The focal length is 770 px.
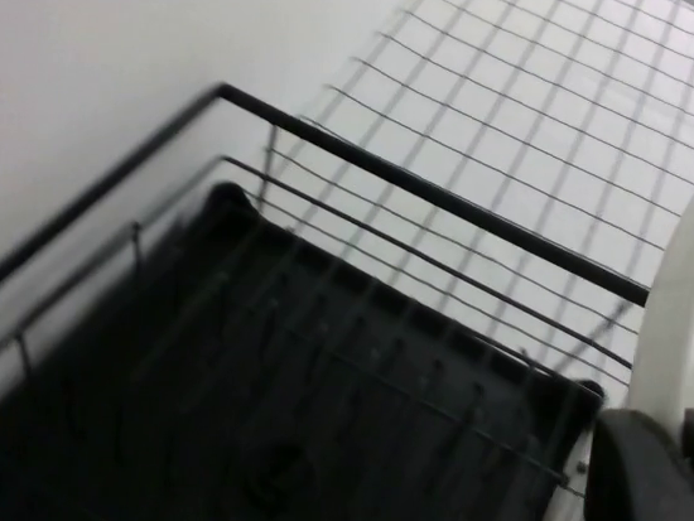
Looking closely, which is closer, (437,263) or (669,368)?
(669,368)

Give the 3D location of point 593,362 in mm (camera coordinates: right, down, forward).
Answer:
(175, 73, 543)

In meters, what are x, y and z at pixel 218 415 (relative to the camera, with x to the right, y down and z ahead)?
(-0.074, 0.090, 0.447)

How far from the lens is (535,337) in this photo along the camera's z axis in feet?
1.777

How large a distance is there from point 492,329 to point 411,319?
6.1 centimetres

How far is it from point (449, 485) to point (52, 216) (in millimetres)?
267

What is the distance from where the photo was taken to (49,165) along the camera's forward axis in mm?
332

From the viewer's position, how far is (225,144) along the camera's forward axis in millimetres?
503

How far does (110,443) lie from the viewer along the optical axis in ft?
1.387

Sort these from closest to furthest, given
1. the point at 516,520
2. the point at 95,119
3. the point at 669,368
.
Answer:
the point at 669,368, the point at 95,119, the point at 516,520

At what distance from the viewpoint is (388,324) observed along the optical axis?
51.7cm

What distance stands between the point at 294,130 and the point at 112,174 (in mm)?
105

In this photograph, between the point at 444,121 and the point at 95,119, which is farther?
the point at 444,121

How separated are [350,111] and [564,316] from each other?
23.7 cm

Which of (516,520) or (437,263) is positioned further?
(437,263)

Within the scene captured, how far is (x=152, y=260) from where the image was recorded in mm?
495

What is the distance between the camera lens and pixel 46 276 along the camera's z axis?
39.2 centimetres

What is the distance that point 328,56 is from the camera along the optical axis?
23.23 inches

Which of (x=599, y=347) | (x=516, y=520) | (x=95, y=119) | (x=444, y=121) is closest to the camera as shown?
(x=95, y=119)

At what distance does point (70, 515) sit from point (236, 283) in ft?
0.564

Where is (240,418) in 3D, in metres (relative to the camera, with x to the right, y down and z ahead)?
(-0.062, 0.092, 0.449)

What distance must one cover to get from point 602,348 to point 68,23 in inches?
16.00

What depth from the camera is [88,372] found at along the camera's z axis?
0.446m
